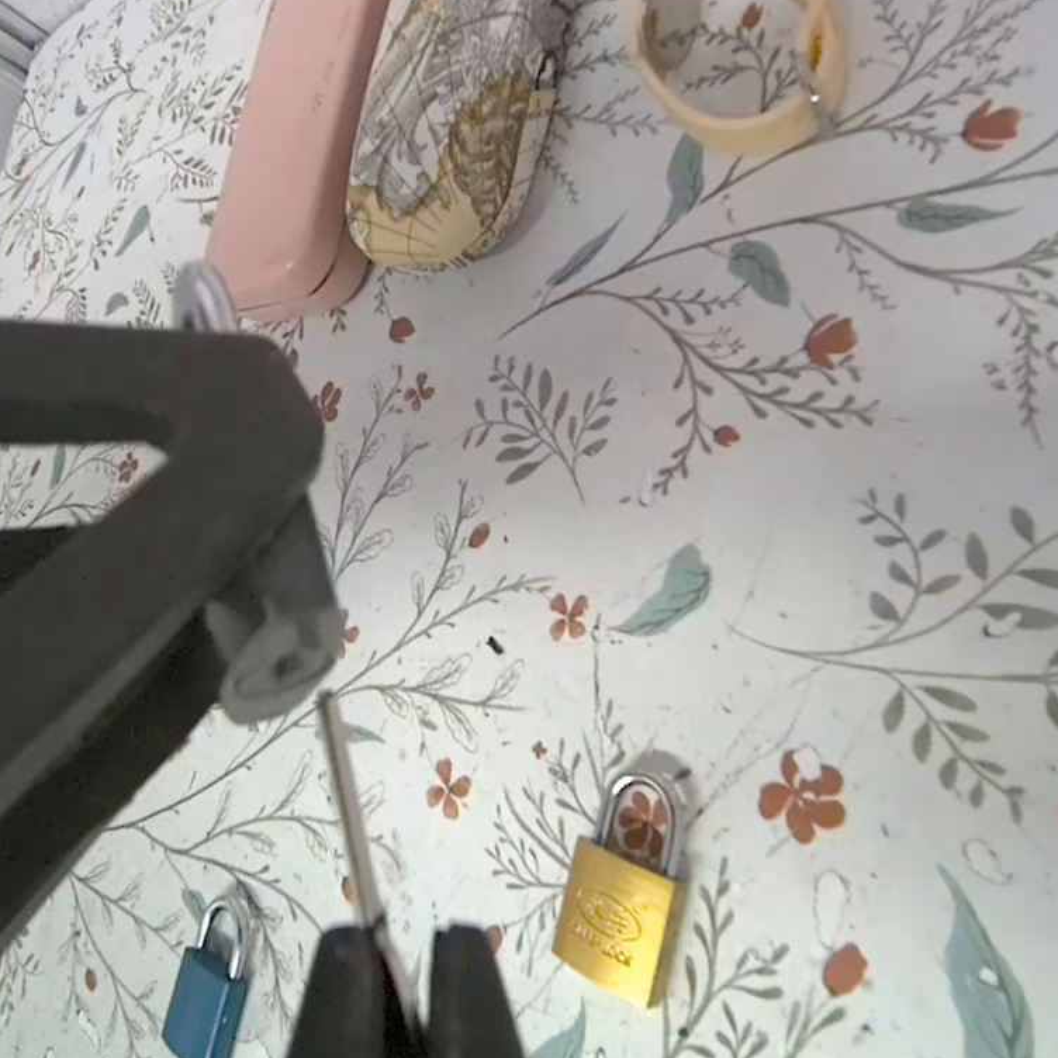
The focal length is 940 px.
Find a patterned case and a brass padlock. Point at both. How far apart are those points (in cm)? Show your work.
Patterned case: pixel (459, 106), depth ≈ 28.3 cm
Brass padlock: pixel (618, 898), depth ≈ 20.0 cm
Difference in the image plane ≈ 18.7 cm
Depth difference = 28.3 - 20.0 = 8.3 cm
Distance = √(difference in the image plane² + depth difference²) = √(18.7² + 8.3²) = 20.5 cm
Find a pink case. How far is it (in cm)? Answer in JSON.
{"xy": [290, 265], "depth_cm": 32.5}
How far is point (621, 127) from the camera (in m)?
0.281
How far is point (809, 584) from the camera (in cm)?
20.4
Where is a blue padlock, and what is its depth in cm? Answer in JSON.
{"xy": [206, 1015], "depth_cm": 27.4}
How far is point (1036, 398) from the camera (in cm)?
18.5
